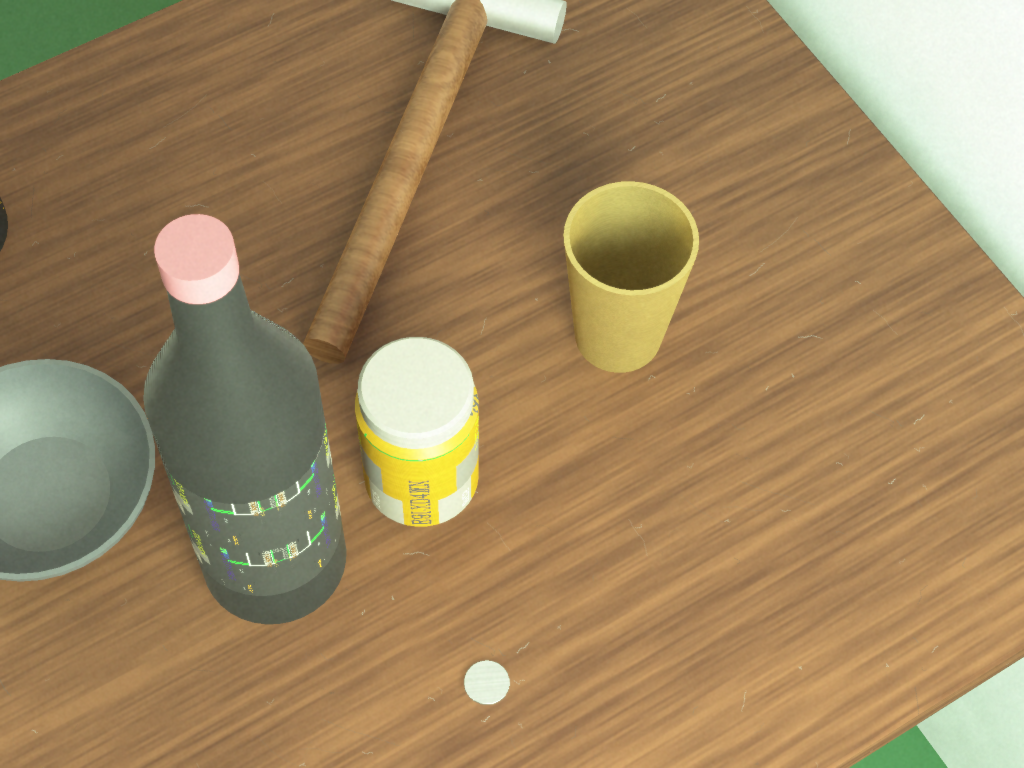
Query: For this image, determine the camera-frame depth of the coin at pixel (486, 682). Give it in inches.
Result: 35.8 inches
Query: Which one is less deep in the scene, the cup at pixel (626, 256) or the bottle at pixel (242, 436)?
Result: the bottle
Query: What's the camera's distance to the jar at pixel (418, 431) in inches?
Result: 33.8 inches
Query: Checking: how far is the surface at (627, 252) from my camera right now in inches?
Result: 38.6 inches
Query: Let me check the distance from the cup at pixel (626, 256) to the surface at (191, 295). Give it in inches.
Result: 14.1 inches
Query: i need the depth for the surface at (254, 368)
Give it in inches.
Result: 29.0 inches
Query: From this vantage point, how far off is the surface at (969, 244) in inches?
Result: 41.0 inches
